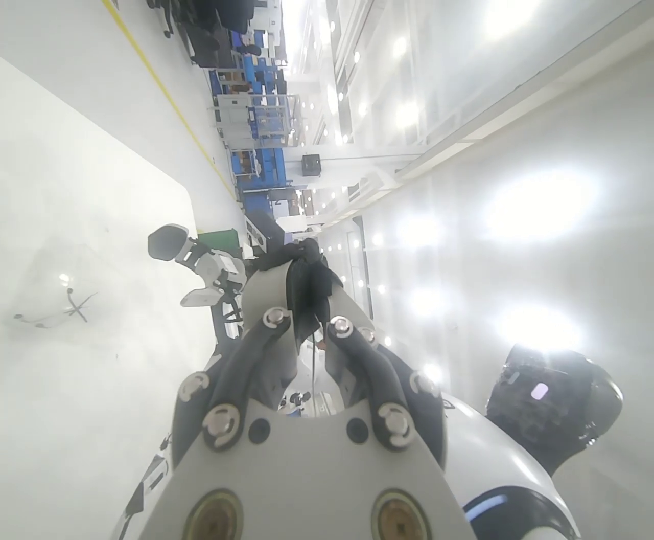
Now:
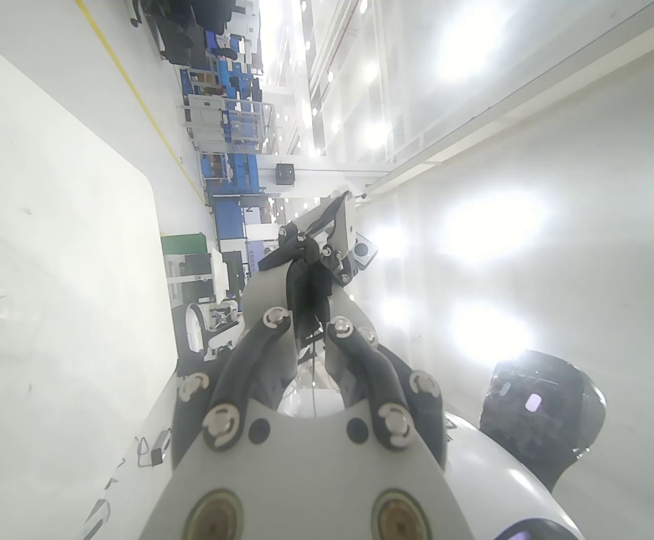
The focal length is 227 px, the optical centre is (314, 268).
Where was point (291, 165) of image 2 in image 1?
[317, 156]
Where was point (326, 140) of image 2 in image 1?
[353, 125]
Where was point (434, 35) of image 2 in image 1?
out of view
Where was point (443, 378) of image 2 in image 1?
[481, 371]
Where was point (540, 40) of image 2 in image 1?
out of view
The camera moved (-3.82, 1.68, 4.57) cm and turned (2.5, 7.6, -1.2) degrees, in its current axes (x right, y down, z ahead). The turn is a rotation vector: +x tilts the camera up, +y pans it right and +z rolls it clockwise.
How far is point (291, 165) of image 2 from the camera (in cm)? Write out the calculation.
In image 1: (317, 156)
Lens distortion: small
With the camera's turn undone = (317, 156) rotated by (-2.5, -7.6, 1.2) degrees = (289, 167)
Parallax in x = 289 - 291 = -2 px, too small to triangulate
Estimated depth ≈ 488.5 cm
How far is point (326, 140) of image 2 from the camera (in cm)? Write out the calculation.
In image 1: (353, 125)
Lens distortion: small
With the camera's turn undone = (353, 125) rotated by (-2.5, -7.6, 1.2) degrees = (325, 141)
Parallax in x = 325 - 326 = -1 px, too small to triangulate
Estimated depth ≈ 629.8 cm
